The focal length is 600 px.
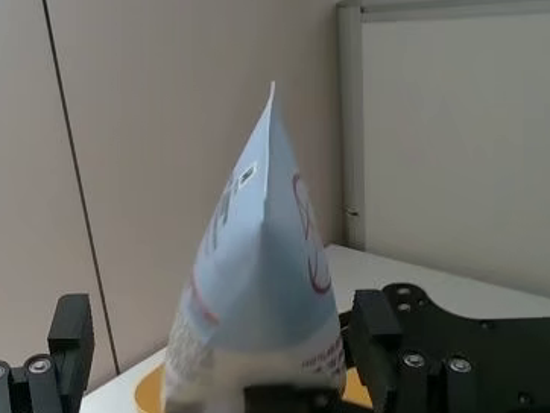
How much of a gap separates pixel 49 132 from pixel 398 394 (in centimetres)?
47.2

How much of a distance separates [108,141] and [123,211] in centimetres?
8.3

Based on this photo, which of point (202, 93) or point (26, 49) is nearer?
point (26, 49)

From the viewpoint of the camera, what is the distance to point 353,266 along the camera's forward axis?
0.930m

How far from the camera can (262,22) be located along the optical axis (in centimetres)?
75.0

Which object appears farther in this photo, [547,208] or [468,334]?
[547,208]

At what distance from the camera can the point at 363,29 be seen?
85.3 centimetres

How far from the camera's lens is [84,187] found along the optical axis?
595mm

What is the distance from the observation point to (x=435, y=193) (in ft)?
2.859

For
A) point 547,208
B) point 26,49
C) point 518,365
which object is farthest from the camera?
point 547,208

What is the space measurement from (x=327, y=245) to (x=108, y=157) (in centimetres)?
49.6

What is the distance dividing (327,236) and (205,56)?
425mm

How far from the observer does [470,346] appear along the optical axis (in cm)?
22.1

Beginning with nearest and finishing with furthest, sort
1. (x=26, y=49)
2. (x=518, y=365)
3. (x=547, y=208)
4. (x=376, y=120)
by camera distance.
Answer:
(x=518, y=365) → (x=26, y=49) → (x=547, y=208) → (x=376, y=120)

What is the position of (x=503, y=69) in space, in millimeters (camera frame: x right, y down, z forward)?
(269, -162, 757)

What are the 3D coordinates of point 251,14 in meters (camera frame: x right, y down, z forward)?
(-0.030, -0.229, 0.730)

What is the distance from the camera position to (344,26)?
0.871m

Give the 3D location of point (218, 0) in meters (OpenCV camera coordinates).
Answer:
(-0.065, -0.230, 0.678)

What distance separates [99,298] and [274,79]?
0.364 meters

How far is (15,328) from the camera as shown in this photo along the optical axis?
55.7 centimetres

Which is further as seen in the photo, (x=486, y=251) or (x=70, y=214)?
(x=486, y=251)

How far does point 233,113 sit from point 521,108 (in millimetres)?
345

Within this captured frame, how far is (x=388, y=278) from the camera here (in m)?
0.886
